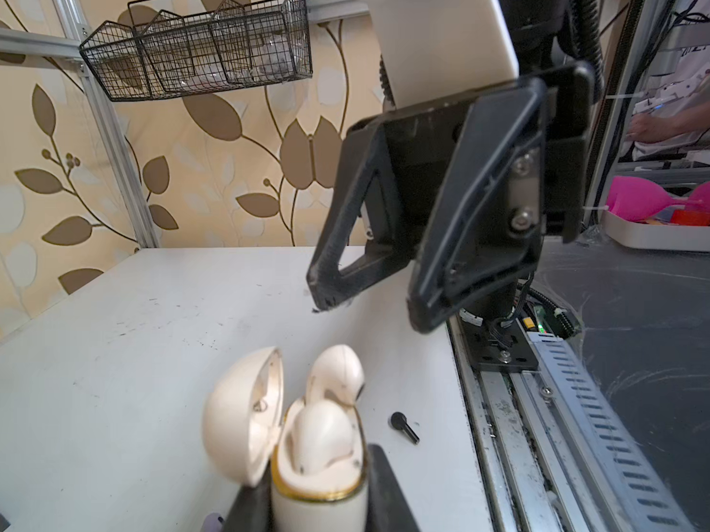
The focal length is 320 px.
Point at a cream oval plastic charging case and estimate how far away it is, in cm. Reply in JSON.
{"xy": [242, 411], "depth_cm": 7.6}
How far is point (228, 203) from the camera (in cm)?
78.6
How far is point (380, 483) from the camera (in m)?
0.07
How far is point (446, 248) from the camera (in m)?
0.10
